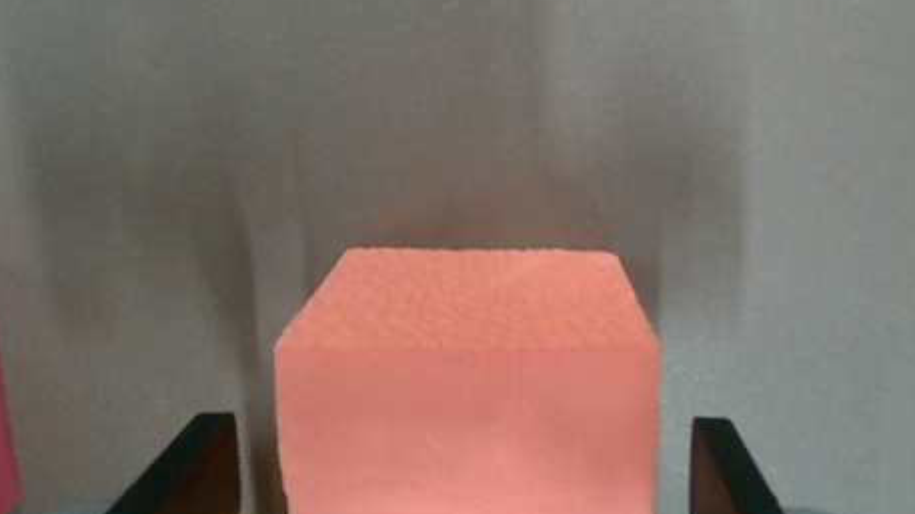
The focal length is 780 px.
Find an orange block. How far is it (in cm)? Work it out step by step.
Pixel: (469, 391)
Edges: (281, 445), (655, 445)
Size in the image = 655 - 281 = 374 px
Physical size ≈ 5.5 cm
Depth = focal length * physical size / size in the image = 780 * 5.5 / 374 = 11.5 cm
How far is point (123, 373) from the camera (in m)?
0.18
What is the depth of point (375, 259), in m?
0.17
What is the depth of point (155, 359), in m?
0.18
